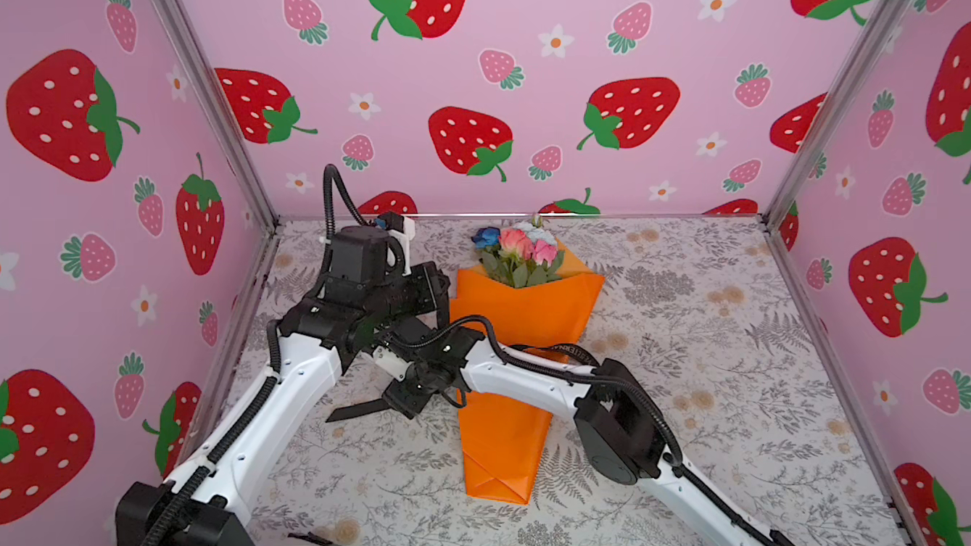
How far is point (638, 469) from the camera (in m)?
0.608
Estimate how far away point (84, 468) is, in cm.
70.8
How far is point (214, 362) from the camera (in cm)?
104.7
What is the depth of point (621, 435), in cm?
60.3
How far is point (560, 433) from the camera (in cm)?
91.2
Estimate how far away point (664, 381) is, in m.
0.978
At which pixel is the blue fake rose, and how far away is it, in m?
(486, 237), 1.139 m
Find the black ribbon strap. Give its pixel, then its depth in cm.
(383, 406), 94.7 cm
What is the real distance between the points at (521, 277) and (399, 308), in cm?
43.9
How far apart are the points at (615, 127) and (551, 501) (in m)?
0.732
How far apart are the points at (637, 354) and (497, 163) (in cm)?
50.6
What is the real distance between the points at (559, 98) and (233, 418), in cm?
83.5
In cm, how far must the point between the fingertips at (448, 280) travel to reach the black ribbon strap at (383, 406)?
29.6
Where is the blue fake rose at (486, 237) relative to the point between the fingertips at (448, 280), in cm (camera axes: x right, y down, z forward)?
5.2, -8.6, 33.1
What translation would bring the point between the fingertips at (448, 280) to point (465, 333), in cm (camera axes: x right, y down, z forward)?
2.9, 7.2, -6.4
